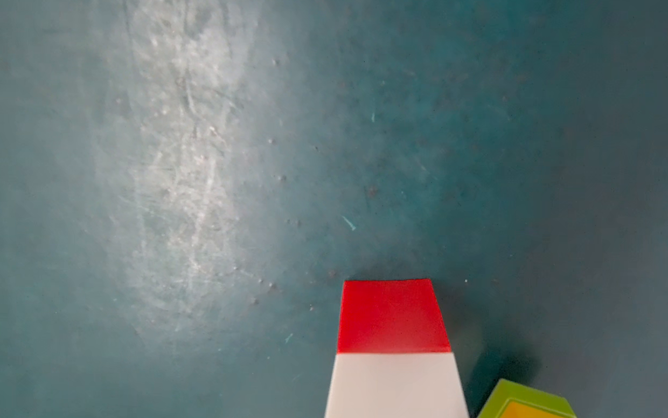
(1) Along the viewing direction, how far away is the dark green bench at (85, 260)?
Solution: 5.2 in
(2) Along the viewing direction, how far away is the spot at (649, 185)?
Solution: 4.5 in
(3) Along the viewing direction, how far away is the spot at (227, 204)?
Solution: 4.8 in
(4) Along the viewing direction, how far away is the spot at (343, 299)?
Solution: 4.7 in
(5) Along the viewing direction, how far away is the spot at (174, 261)?
Solution: 5.1 in
